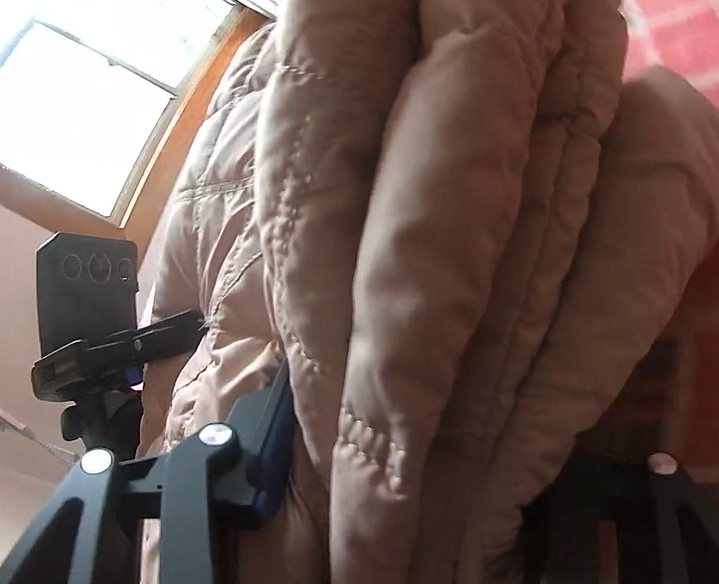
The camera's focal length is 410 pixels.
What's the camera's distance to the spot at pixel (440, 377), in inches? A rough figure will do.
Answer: Approximately 2 inches.
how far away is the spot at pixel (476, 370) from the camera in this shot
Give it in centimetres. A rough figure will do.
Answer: Approximately 7 centimetres.
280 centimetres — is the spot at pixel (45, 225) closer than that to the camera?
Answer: Yes.
